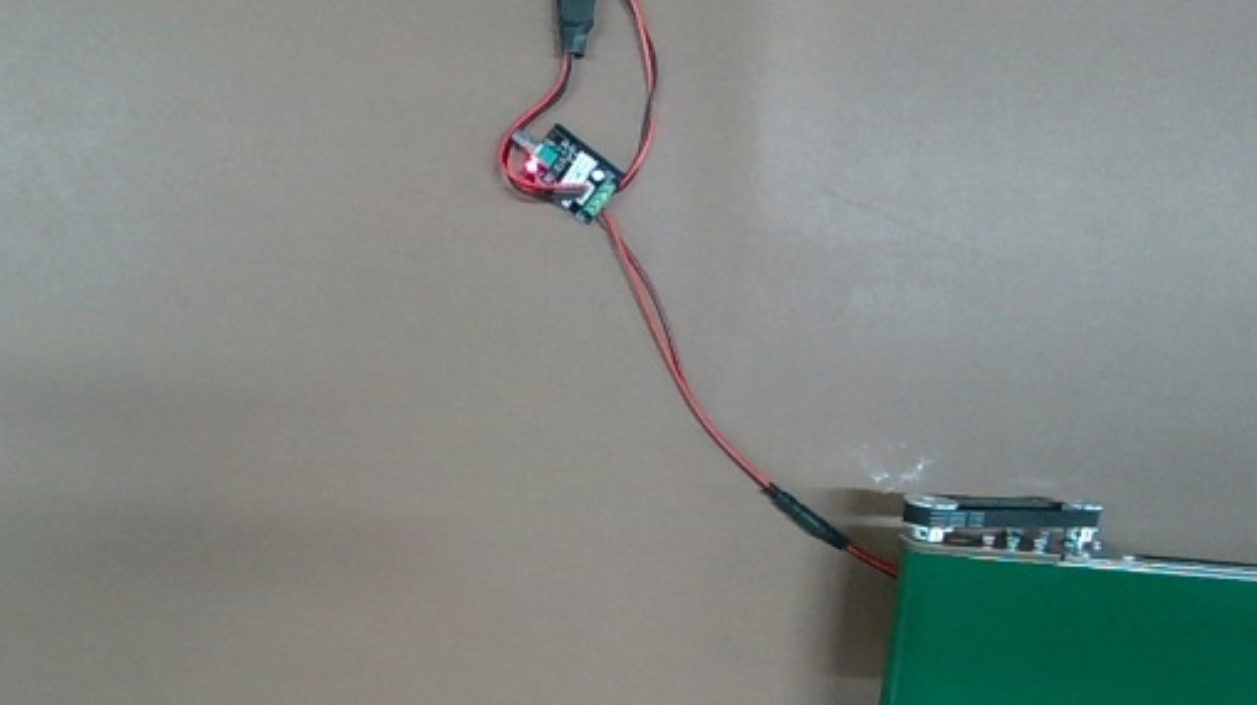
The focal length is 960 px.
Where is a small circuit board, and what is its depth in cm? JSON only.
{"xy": [562, 162], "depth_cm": 53.7}
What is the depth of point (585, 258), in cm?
55.5
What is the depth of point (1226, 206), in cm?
55.2
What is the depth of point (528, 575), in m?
0.581
